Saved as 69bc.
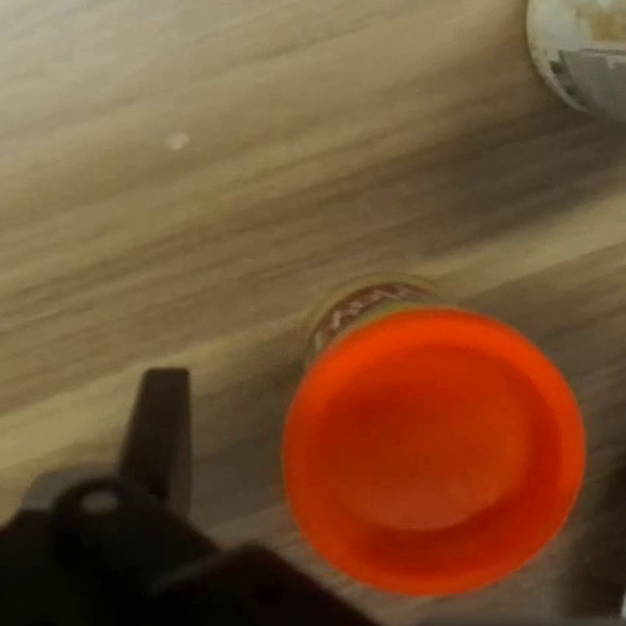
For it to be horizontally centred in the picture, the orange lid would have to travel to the left.
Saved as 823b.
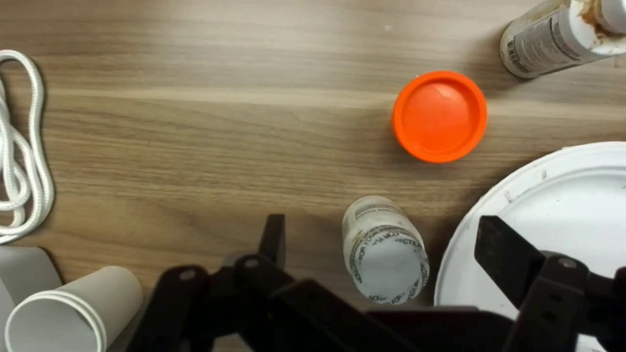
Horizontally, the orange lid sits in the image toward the right.
